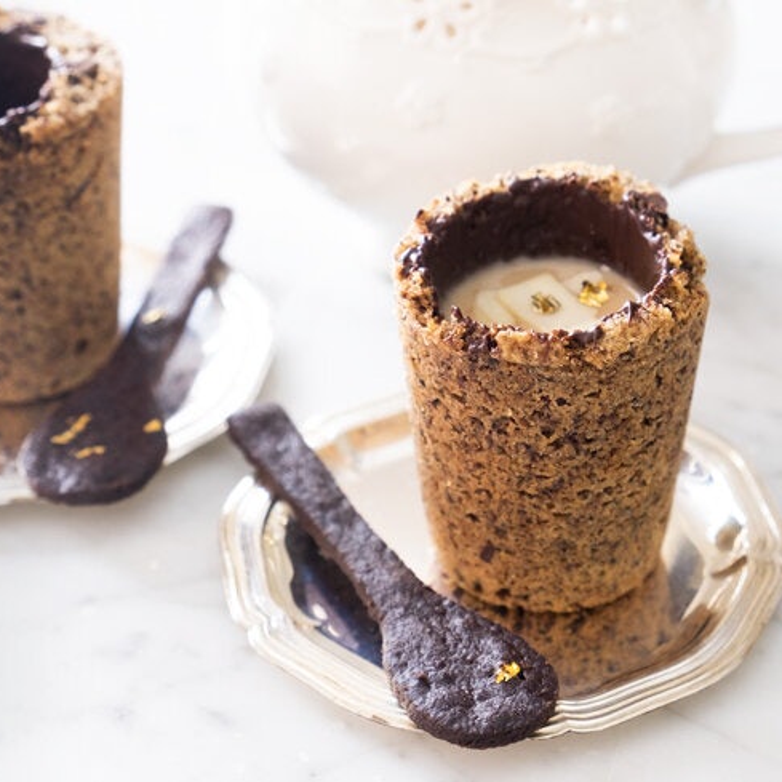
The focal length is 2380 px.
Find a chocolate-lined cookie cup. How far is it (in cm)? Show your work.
Location: (550, 397)
Edges: (544, 608), (557, 167)
Apparent size = √((557 - 544)² + (608 - 167)²) = 441 px
Actual size ≈ 7.7 cm
Distance = focal length · actual size / apparent size = 2380 · 7.7 / 441 = 41.6 cm
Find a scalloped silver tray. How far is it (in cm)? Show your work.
Location: (581, 648)
Edges: (226, 566), (778, 600)
Apparent size = √((778 - 226)² + (600 - 566)²) = 553 px
Actual size ≈ 10.1 cm
Distance = focal length · actual size / apparent size = 2380 · 10.1 / 553 = 43.5 cm
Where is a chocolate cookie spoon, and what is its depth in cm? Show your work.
Location: (406, 613)
Edges: (237, 414), (522, 738)
Apparent size = √((522 - 237)² + (738 - 414)²) = 432 px
Actual size ≈ 7.5 cm
Distance = focal length · actual size / apparent size = 2380 · 7.5 / 432 = 41.3 cm
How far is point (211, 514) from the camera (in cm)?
45.7
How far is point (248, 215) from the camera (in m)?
0.538
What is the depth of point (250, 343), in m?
0.492
